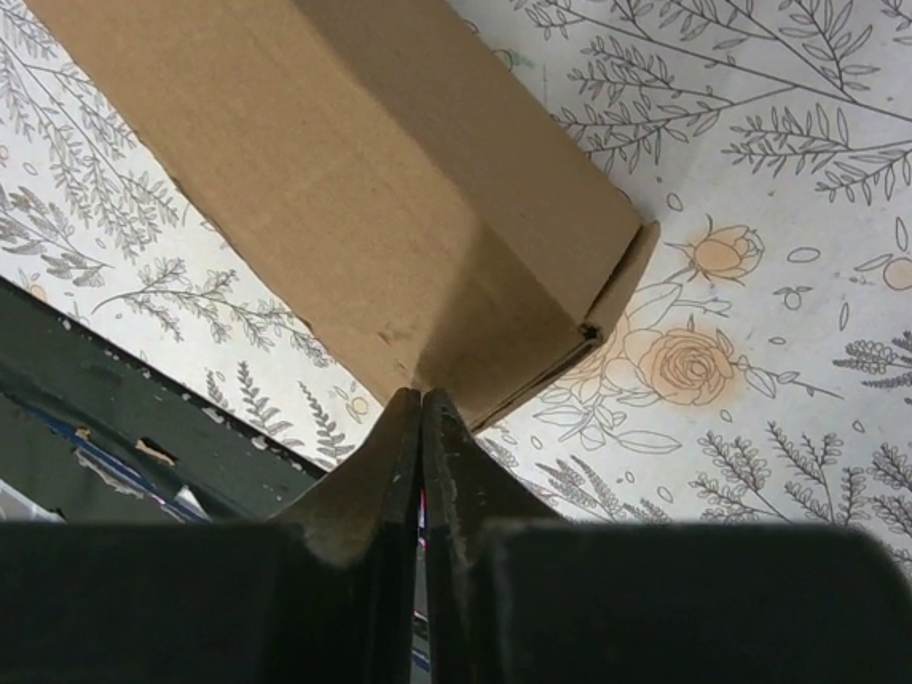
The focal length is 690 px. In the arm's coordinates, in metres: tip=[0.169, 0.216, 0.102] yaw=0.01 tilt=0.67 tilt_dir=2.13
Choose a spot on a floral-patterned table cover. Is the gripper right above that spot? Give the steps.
Floral-patterned table cover: at (815, 85)
Where the gripper would land: (536, 287)
Gap right in the image ≈ 0.076 m
Gap up in the image ≈ 0.064 m
Image right, in the arm's axes = (cos(yaw), sin(yaw)) = (cos(0.01), sin(0.01)) = (1.000, 0.010)
Image up, in the arm's axes = (-sin(yaw), cos(yaw)) = (-0.010, 1.000)
Move = gap right · image right + gap up · image up = 0.076 · (1.000, 0.010) + 0.064 · (-0.010, 1.000) = (0.075, 0.065) m
New position = tip + move = (0.169, 0.216) + (0.075, 0.065) = (0.244, 0.281) m
Distance to move = √(0.075² + 0.065²) = 0.099 m
Lined up (within 0.02 m)? 0.099 ≥ 0.02, so no
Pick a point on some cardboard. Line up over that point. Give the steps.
Cardboard: at (351, 137)
Where the gripper would land: (536, 287)
Gap right in the image ≈ -0.016 m
Gap up in the image ≈ 0.054 m
Image right, in the arm's axes = (cos(yaw), sin(yaw)) = (cos(0.01), sin(0.01)) = (1.000, 0.010)
Image up, in the arm's axes = (-sin(yaw), cos(yaw)) = (-0.010, 1.000)
Move = gap right · image right + gap up · image up = -0.016 · (1.000, 0.010) + 0.054 · (-0.010, 1.000) = (-0.017, 0.054) m
New position = tip + move = (0.169, 0.216) + (-0.017, 0.054) = (0.152, 0.270) m
Distance to move = √((-0.017)² + 0.054²) = 0.057 m
Lined up to begin with (within 0.02 m)? 0.057 ≥ 0.02, so no
